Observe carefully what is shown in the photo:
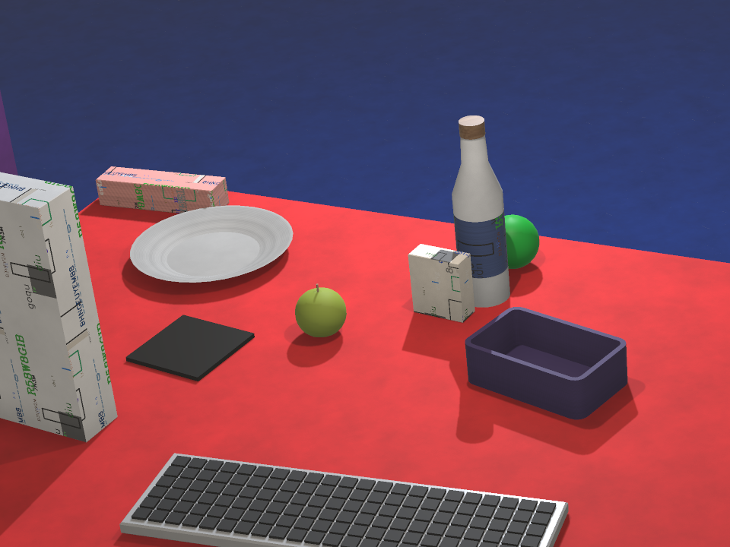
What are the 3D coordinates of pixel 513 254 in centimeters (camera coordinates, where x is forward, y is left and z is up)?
(226.5, -18.1, 2.3)

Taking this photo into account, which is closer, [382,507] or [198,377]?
[382,507]

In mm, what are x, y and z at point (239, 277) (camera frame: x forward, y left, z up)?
(2355, 159, -5)

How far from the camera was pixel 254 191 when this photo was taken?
405.0cm

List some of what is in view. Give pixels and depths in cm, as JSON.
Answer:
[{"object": "box", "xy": [442, 282], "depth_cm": 218.6}]

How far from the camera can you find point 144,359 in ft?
7.17

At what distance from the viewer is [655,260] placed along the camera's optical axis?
7.500ft

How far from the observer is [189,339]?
221.7 centimetres

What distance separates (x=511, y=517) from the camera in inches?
71.92

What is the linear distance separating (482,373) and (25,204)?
20.91 inches

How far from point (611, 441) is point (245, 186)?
222.2 cm

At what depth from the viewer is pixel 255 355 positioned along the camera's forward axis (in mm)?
2180

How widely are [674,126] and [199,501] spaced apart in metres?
2.45

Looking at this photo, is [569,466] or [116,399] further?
[116,399]

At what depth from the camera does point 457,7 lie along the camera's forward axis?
491.9 cm

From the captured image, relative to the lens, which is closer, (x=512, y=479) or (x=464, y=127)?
(x=512, y=479)

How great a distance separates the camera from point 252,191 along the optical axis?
4.05 meters

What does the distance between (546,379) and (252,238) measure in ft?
1.92
